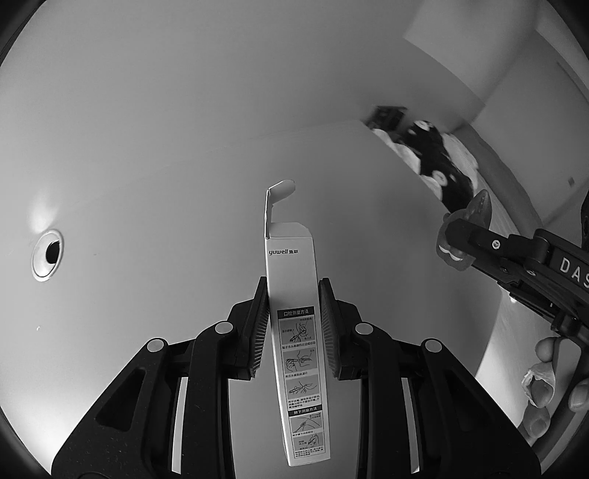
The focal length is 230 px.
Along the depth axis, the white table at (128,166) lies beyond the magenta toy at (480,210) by 0.100 m.
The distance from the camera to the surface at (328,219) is 0.280 m.
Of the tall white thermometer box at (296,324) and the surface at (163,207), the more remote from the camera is the surface at (163,207).
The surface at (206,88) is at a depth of 0.205 m.
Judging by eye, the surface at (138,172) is 0.225 m from the camera.
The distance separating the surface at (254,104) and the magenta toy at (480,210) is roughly 0.285 m.
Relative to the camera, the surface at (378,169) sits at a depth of 0.371 m.
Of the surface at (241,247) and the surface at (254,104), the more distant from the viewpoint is the surface at (254,104).
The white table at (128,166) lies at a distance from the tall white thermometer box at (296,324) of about 0.257 m.
